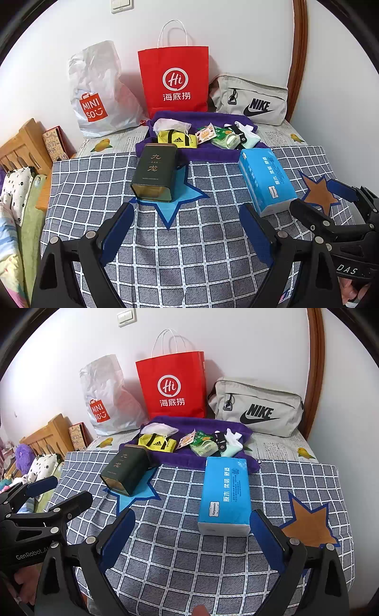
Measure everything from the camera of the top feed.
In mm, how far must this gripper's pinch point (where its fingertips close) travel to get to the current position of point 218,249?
164

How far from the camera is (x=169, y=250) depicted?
22.9 cm

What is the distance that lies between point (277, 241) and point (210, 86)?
0.61m

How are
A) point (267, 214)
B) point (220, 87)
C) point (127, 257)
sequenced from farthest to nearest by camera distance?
point (220, 87) → point (267, 214) → point (127, 257)

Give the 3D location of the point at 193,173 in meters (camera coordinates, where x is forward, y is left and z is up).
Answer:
(0.349, -0.014, -0.022)

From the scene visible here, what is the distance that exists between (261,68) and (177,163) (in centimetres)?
60.8

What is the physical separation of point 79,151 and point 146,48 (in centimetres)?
46.8

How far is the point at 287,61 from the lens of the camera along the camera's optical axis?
0.47m

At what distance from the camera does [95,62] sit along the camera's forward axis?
0.890 feet

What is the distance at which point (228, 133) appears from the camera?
389mm

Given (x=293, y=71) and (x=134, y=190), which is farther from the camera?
(x=293, y=71)

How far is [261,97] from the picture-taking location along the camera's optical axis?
18.15 inches

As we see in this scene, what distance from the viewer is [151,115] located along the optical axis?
52.3 centimetres

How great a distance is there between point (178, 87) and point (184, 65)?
0.08 meters

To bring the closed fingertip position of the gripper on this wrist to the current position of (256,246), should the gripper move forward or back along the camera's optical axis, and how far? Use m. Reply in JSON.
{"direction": "back", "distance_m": 0.055}

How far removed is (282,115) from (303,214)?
0.58 m

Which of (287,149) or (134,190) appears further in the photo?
(287,149)

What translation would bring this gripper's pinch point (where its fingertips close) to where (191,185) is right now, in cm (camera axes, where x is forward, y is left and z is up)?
(19.8, -1.1, -1.2)

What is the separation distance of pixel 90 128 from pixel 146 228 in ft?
1.34

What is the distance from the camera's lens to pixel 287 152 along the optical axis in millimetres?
389

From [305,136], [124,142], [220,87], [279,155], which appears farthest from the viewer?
[305,136]

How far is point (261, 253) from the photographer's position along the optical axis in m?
0.07

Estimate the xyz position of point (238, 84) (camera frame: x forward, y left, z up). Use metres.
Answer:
(0.454, -0.188, 0.296)

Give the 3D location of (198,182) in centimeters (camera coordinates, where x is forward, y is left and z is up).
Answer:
(33.3, -2.5, -4.0)

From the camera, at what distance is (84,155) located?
407 millimetres

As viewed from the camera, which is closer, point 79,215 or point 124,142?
point 79,215

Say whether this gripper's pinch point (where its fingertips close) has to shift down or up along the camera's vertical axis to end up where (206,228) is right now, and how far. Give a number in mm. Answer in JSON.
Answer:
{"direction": "down", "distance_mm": 87}
